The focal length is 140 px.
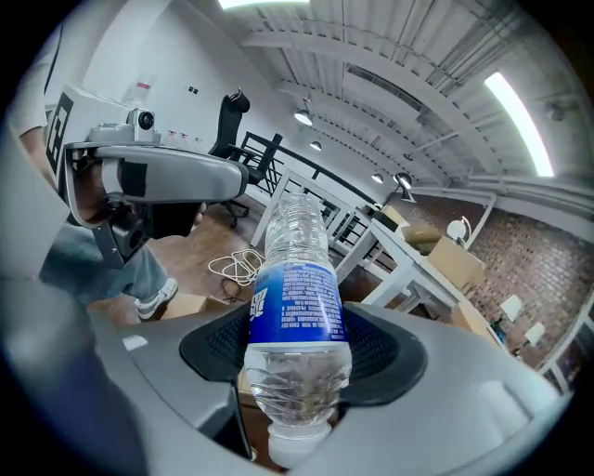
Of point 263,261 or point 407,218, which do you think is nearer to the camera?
point 263,261

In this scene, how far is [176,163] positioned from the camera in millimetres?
63

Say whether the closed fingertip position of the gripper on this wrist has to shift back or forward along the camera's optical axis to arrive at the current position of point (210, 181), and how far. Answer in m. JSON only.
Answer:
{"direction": "back", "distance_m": 0.034}

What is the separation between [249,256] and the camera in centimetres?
109.2

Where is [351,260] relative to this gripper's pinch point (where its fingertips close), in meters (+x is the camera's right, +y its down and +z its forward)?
(0.363, 0.134, 0.807)

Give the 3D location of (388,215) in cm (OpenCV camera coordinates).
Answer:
(70.8, -14.3, 99.8)

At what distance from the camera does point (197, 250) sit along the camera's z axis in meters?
0.845

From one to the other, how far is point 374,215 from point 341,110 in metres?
3.430

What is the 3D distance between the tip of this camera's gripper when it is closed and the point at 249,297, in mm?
814

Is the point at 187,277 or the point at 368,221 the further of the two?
the point at 368,221

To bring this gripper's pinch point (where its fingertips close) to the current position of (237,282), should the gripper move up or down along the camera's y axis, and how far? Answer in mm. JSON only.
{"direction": "down", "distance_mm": 261}

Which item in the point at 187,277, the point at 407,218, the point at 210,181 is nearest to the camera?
the point at 210,181

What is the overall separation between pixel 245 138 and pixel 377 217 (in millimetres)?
2383

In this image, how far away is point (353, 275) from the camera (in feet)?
5.784

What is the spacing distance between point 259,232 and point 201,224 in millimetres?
518

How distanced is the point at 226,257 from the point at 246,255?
16.5 cm

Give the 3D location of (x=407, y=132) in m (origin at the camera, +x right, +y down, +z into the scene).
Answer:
(2.591, -2.402, 2.395)

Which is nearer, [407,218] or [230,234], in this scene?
[230,234]

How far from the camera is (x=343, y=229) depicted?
2064mm

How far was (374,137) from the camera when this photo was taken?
3.604 m

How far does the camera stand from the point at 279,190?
1032mm

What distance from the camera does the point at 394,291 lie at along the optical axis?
39.2cm

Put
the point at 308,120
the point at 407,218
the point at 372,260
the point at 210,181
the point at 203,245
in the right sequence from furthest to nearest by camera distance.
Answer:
1. the point at 407,218
2. the point at 308,120
3. the point at 372,260
4. the point at 203,245
5. the point at 210,181

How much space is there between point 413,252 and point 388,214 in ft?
2.485

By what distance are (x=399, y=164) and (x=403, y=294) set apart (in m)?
4.513

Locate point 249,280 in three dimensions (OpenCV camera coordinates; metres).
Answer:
(-0.337, 0.317, 0.892)

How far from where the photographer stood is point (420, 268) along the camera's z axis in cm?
34.8
